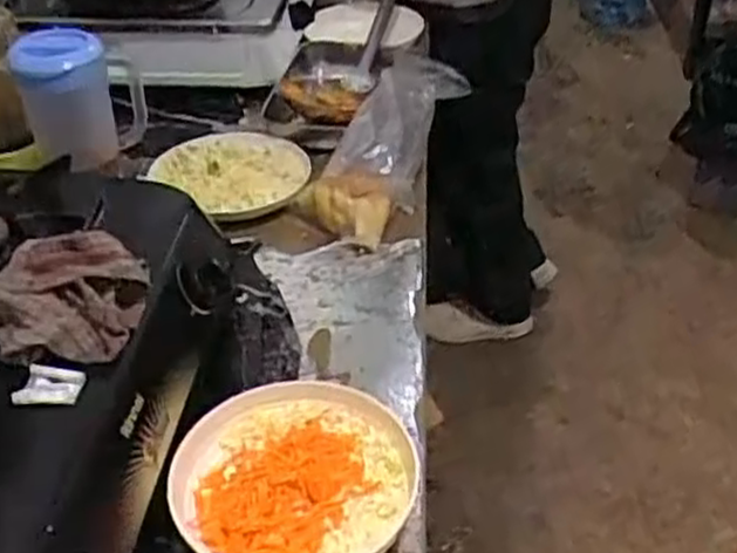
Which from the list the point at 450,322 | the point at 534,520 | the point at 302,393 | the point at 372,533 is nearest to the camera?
the point at 372,533

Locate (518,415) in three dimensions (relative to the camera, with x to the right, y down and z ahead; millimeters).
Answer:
(292, 270, 1706)

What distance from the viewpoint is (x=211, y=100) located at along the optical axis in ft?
3.853

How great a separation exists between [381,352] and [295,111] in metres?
0.384

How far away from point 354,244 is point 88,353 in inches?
13.60

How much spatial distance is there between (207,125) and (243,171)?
0.525 feet

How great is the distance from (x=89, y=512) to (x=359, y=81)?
2.390ft

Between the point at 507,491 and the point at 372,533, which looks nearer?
the point at 372,533

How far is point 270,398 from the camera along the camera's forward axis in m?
0.739

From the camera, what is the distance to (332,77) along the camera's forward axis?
1.172 meters

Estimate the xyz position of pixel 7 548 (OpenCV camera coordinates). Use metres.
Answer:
(-0.240, 0.181, 0.585)

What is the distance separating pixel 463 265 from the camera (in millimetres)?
1714

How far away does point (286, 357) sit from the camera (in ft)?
2.706

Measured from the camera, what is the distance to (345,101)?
1.137 m

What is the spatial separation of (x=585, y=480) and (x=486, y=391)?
334mm

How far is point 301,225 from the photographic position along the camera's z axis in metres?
0.979

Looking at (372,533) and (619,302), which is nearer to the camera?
(372,533)

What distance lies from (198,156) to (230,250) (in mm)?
157

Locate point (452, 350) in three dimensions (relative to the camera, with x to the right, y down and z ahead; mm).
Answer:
(183, 161, 1896)

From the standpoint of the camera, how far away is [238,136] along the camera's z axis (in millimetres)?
1084

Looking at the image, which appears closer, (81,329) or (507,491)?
(81,329)

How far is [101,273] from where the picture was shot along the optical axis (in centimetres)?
68.0

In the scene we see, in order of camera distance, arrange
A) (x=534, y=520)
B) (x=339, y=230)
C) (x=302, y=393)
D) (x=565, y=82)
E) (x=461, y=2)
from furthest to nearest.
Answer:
(x=565, y=82)
(x=534, y=520)
(x=461, y=2)
(x=339, y=230)
(x=302, y=393)
